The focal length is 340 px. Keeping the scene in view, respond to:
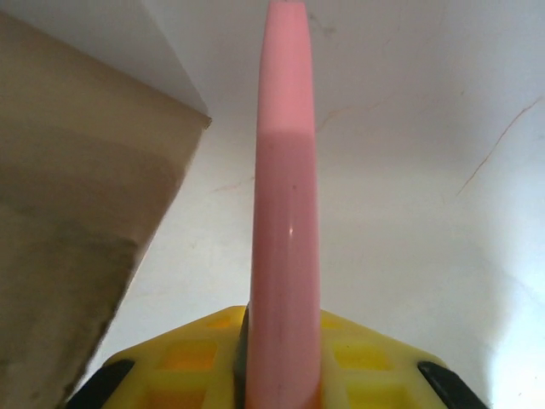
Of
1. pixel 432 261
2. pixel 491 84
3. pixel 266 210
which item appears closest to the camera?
pixel 266 210

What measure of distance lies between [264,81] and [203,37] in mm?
119

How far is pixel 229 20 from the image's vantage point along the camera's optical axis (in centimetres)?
16.9

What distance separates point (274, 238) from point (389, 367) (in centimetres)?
3.5

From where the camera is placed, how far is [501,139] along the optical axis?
0.684ft

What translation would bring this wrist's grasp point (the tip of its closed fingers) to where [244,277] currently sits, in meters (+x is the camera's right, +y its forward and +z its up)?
(-0.019, 0.129, -0.015)

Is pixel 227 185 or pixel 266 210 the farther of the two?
pixel 227 185

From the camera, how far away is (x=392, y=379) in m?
0.060

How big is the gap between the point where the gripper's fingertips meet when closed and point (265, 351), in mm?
38

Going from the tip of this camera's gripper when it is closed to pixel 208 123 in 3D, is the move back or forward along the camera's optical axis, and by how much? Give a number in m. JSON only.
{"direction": "forward", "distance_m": 0.092}

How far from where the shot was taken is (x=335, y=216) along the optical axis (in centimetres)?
21.5

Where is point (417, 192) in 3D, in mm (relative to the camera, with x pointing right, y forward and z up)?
(95, 215, 7)

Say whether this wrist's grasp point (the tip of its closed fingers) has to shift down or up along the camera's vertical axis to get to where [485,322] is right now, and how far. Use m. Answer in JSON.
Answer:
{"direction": "down", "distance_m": 0.060}

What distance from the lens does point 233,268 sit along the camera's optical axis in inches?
8.66

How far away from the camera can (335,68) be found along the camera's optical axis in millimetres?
183

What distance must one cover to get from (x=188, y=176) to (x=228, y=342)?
0.136 metres

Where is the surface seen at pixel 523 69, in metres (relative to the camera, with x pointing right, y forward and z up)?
(0.148, 0.194, 0.079)

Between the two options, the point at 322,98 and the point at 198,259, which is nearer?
the point at 322,98

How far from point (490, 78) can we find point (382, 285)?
0.147 m

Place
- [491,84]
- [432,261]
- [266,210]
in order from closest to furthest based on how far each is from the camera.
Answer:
1. [266,210]
2. [491,84]
3. [432,261]

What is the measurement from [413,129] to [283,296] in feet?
0.574

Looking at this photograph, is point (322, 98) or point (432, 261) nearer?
point (322, 98)

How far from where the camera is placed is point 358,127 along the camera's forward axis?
7.71 inches

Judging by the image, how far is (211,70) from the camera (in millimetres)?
176

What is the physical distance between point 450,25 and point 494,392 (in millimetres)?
302

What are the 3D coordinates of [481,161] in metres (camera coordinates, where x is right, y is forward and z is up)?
(0.135, 0.212, 0.028)

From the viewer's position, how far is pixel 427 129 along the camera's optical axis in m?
0.201
